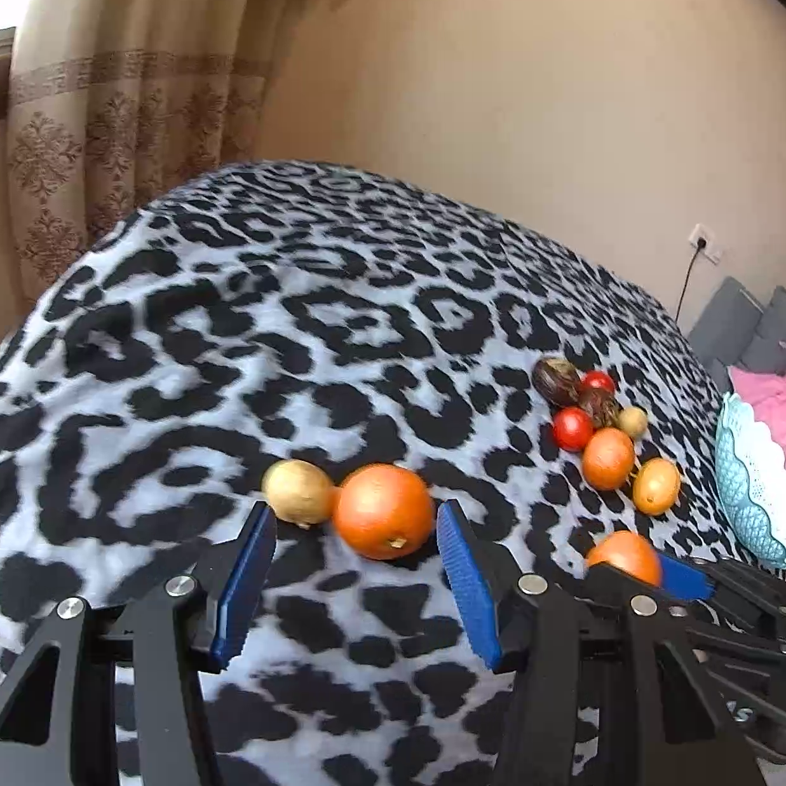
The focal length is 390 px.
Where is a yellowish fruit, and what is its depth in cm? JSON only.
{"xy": [298, 491], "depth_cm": 14.8}
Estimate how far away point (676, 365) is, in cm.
38.3
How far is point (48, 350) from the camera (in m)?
0.161
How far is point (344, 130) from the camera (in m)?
0.996
